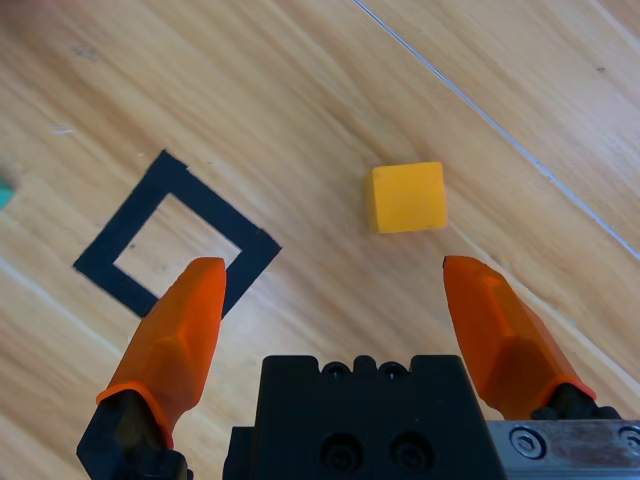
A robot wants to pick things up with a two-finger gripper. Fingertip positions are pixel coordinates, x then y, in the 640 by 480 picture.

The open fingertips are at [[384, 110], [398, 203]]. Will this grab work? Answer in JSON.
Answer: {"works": false, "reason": "finger_hits_object"}

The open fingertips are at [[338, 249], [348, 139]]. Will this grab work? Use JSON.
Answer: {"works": false, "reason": "slips"}

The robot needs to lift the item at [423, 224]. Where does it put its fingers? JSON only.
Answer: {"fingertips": [[350, 204], [447, 193]]}

